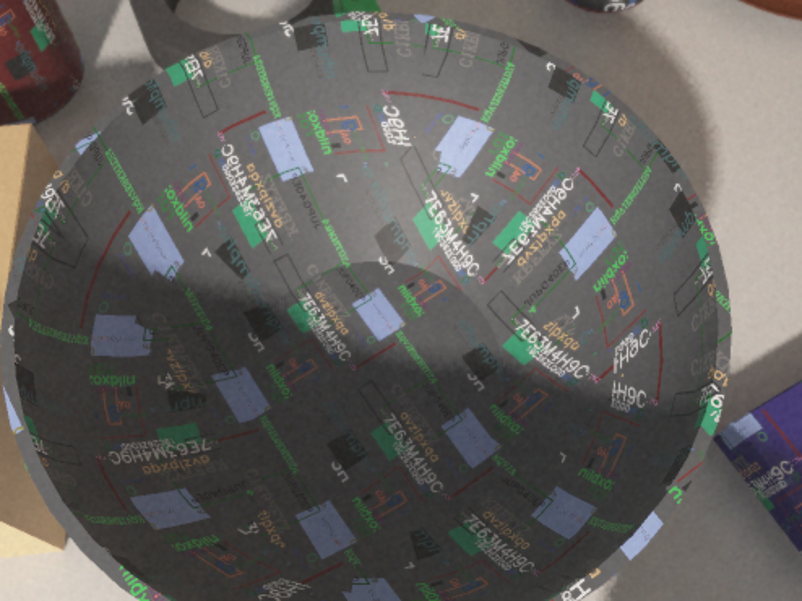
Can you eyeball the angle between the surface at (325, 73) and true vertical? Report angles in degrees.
17
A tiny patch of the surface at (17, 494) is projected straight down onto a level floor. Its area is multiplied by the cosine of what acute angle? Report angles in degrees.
90
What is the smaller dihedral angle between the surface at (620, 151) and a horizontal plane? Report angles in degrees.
77
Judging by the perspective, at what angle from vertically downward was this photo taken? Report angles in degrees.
27
